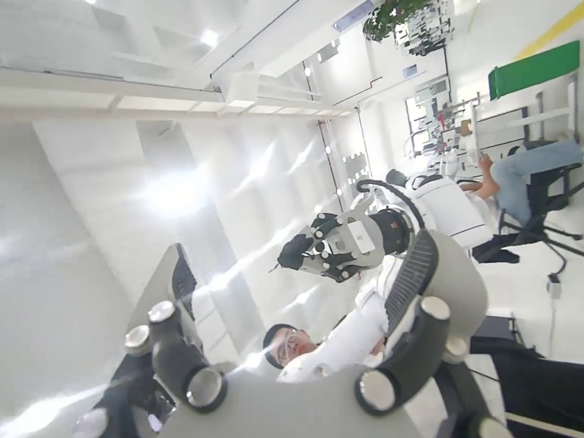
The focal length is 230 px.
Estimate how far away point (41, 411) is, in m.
5.00
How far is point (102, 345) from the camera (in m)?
5.89
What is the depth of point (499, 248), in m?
1.95
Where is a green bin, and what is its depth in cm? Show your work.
Position in the image: (555, 62)
Opposite edges: (529, 56), (539, 84)
Size in pixels = sqrt((539 - 529)^2 + (84 - 56)^2) = 30 px
Actual size: about 22.3 cm
Distance from the camera = focal length * actual size / size in pixels = 230 * 22.3 / 30 = 171.0 cm
